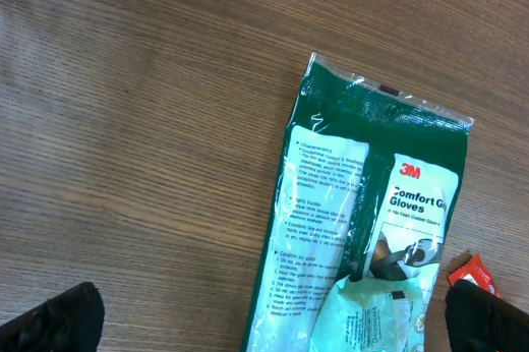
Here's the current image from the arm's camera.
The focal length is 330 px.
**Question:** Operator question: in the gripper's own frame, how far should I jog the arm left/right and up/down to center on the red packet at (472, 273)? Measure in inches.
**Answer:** 5.9 inches right, 3.8 inches down

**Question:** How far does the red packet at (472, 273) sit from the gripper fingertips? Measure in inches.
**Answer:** 8.5 inches

